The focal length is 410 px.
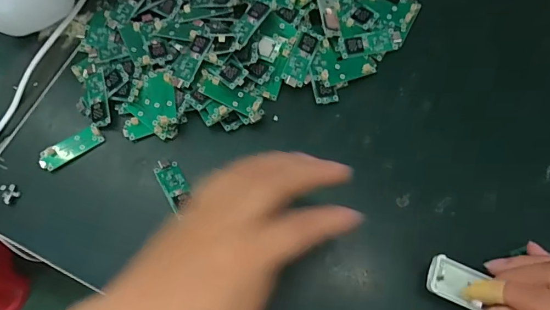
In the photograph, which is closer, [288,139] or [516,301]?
[516,301]

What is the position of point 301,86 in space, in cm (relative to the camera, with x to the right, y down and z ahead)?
(2.1, -5.6, 33.5)

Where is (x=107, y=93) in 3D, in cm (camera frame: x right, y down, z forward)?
(-13.6, -5.0, 33.2)

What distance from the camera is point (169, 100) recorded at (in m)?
0.325

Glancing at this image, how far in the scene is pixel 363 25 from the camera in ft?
1.149

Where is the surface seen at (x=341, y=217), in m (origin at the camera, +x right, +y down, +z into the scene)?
(0.037, 0.035, 0.231)

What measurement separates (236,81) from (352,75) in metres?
0.097

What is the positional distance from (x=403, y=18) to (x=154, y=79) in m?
0.218

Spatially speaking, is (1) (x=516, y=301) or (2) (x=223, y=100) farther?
(2) (x=223, y=100)

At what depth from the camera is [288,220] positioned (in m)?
0.215

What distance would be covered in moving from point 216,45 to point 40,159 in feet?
0.546

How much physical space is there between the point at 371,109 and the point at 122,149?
0.204 metres

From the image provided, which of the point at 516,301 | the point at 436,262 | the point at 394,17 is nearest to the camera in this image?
the point at 516,301

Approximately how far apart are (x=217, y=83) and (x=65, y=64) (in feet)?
0.475

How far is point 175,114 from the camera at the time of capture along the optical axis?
321mm

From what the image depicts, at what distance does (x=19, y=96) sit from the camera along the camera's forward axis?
346 mm

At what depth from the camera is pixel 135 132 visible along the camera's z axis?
1.085 feet

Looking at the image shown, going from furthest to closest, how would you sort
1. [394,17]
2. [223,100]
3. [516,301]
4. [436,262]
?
[394,17] > [223,100] > [436,262] > [516,301]

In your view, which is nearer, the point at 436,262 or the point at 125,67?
the point at 436,262

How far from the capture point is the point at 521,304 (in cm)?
23.1

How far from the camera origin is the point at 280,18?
1.108ft

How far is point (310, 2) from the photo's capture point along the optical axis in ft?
1.127

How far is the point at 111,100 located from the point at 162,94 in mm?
44
